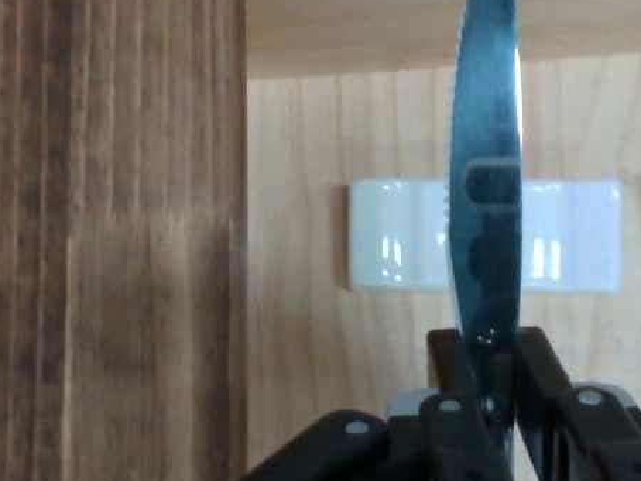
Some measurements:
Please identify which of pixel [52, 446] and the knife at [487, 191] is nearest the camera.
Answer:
knife at [487, 191]
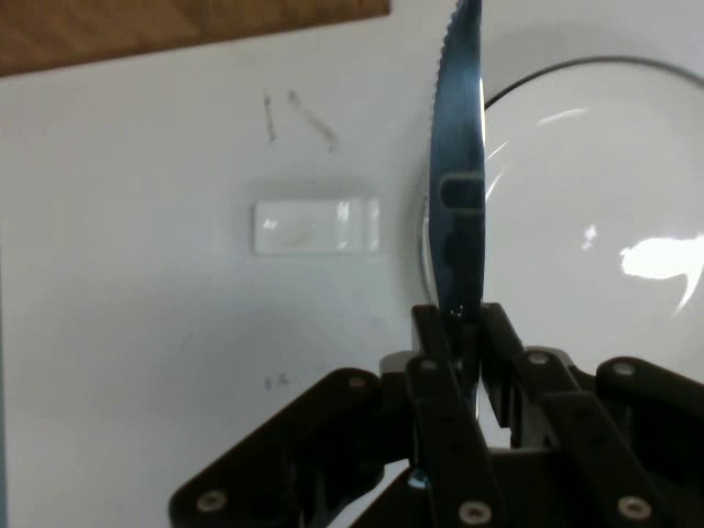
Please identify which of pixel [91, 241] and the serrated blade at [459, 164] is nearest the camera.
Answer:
serrated blade at [459, 164]
